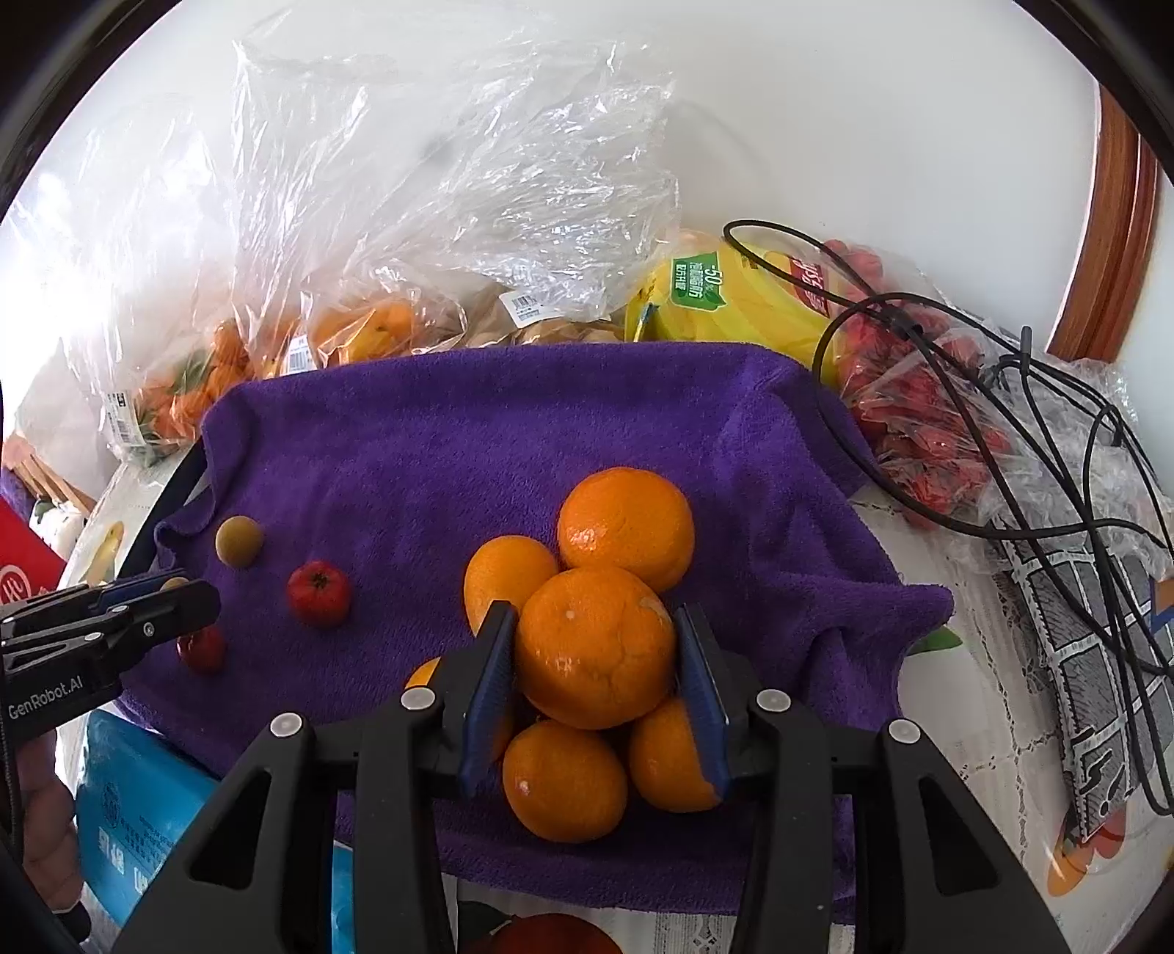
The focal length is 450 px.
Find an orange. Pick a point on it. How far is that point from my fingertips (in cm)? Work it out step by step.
Where the fingertips would meet: at (598, 624), depth ≈ 12.9 cm
Orange: at (625, 518), depth ≈ 13.2 cm
Ahead = object depth − fingertip depth = 13.2 − 12.9 = 0.3 cm
Right of the fingertips ≈ 0.8 cm
Down from the fingertips ≈ -3.1 cm
Distance = √(ahead² + right² + down²) = √(0.3² + 0.8² + (-3.1)²) = 3.2 cm
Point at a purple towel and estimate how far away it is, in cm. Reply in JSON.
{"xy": [385, 468], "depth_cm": 20.9}
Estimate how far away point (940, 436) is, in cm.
15.3
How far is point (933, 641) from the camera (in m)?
0.13
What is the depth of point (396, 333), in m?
0.22
